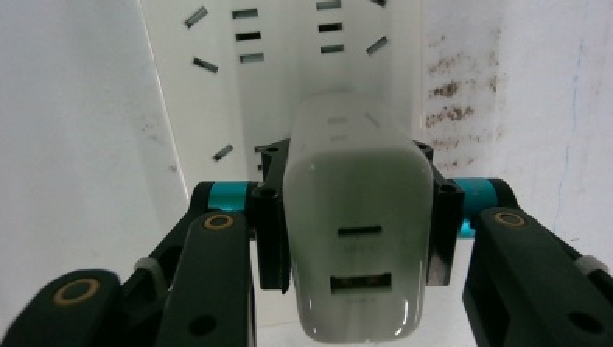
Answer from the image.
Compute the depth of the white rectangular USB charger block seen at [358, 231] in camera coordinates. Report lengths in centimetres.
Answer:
7.2 cm.
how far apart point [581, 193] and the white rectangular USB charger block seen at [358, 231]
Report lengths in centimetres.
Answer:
15.6 cm.
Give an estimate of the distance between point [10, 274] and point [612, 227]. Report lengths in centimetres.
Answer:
29.4 cm.
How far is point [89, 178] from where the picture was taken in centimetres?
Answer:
14.1 cm.
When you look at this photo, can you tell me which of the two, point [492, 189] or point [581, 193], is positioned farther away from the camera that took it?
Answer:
Point [581, 193].
